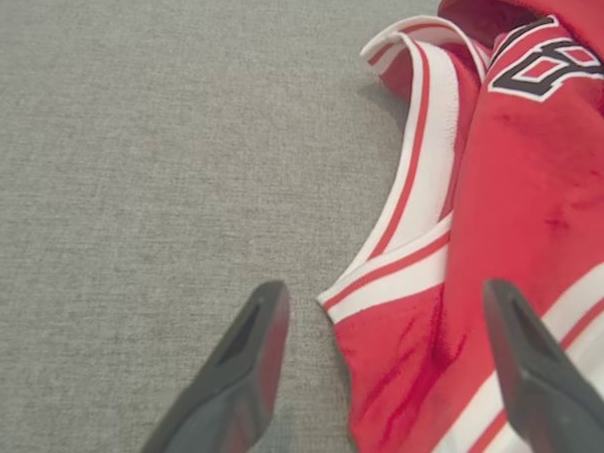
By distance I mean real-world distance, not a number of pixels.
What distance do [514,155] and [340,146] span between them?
0.078m

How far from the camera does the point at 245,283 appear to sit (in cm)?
17.9

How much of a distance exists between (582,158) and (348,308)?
99 millimetres

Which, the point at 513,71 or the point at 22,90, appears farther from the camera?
the point at 22,90

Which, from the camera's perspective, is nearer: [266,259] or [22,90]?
[266,259]

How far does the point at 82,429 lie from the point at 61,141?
117 mm

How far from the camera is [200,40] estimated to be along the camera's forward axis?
267 millimetres

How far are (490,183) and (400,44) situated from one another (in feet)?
0.283

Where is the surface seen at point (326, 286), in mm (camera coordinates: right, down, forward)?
(9, 22, 179)

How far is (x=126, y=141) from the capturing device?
218 millimetres

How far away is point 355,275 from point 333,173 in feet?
0.179

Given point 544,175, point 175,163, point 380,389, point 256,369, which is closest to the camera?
point 256,369

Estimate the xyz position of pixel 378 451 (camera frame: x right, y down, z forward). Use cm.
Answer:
(2.2, 6.4, 13.9)

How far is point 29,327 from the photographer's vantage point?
0.170 meters

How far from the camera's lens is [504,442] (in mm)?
131

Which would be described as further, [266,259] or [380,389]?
[266,259]

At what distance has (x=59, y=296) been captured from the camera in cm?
17.6

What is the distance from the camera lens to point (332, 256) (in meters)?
0.186

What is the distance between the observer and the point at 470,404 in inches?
5.40

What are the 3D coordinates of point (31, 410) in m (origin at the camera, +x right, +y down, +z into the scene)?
(-0.076, 0.053, 0.156)

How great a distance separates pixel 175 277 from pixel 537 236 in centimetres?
12.5

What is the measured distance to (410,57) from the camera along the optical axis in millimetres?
219

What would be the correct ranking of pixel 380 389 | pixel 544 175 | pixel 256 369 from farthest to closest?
pixel 544 175
pixel 380 389
pixel 256 369
